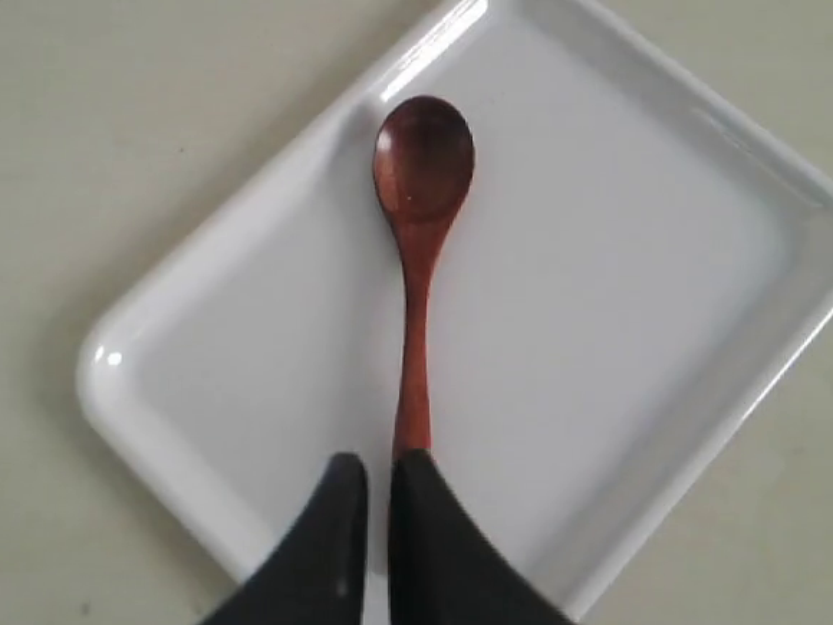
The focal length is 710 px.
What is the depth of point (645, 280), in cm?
27.1
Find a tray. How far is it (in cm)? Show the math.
Pixel: (644, 262)
Edges: (274, 160), (676, 499)
Apparent size = sqrt((676 - 274)**2 + (499 - 160)**2) = 526 px
Real size ~ 19.2 cm
Distance = focal length * real size / apparent size = 710 * 19.2 / 526 = 25.9 cm
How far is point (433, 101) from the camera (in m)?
0.266
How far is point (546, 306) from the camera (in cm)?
26.9
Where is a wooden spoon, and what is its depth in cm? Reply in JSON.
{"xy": [424, 144], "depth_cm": 26.6}
